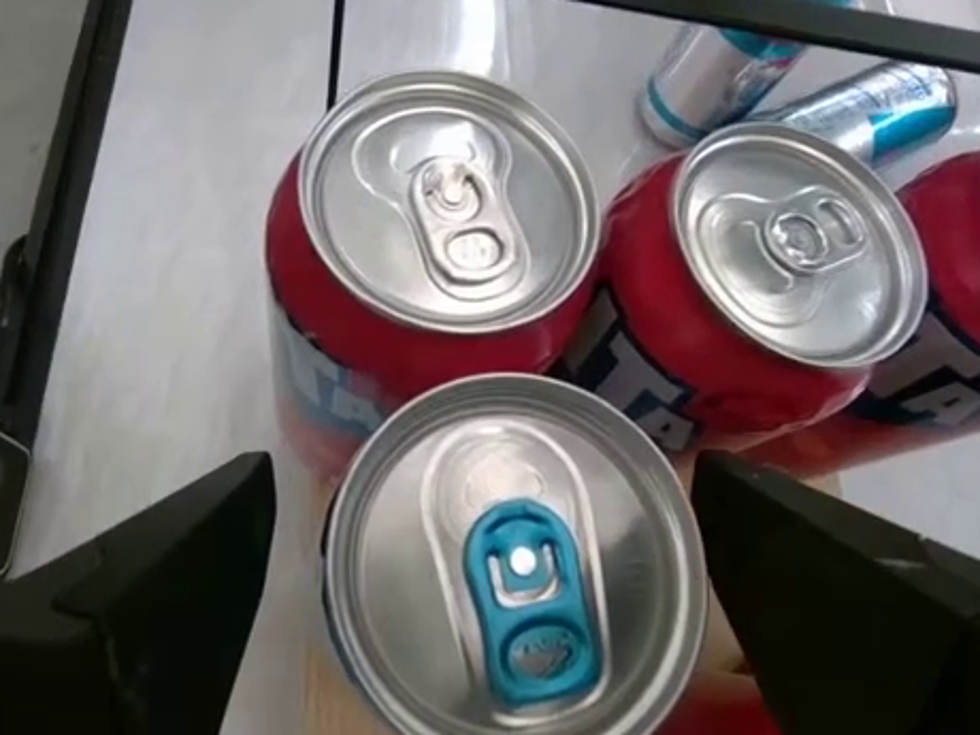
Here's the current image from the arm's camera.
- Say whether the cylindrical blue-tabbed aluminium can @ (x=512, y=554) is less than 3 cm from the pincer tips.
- Yep
